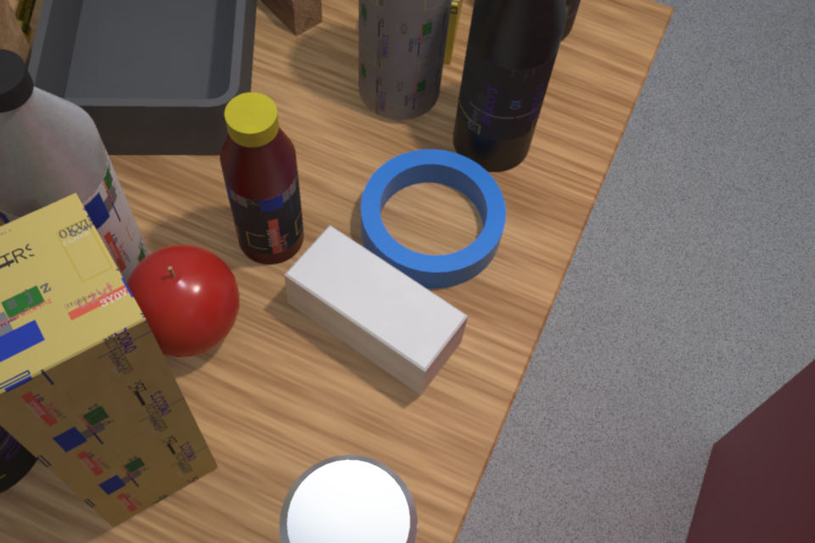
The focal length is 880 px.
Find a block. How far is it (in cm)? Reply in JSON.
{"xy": [375, 309], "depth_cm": 55.7}
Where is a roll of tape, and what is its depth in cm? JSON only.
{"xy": [444, 174], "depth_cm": 64.6}
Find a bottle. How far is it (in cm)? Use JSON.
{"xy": [261, 181], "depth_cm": 53.0}
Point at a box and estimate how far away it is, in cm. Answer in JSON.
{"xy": [88, 369], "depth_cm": 36.3}
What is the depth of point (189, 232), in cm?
62.6
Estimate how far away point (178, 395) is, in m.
0.432
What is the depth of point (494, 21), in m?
0.541
